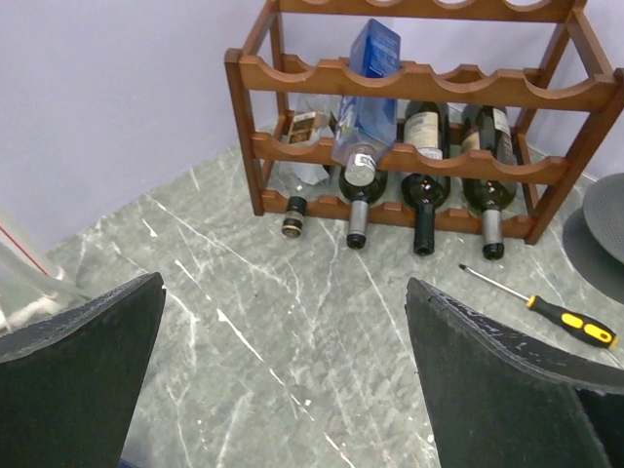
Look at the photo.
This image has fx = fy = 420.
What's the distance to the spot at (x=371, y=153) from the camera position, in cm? 49.8 centimeters or so.
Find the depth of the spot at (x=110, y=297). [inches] 4.5 inches.
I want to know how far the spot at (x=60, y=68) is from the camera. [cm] 52.5 centimeters, roughly.
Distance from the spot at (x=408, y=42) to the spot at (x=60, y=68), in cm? The distance is about 68.0 centimeters.
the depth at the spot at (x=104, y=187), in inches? Approximately 26.2 inches.
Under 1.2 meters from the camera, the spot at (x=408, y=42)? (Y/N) Y
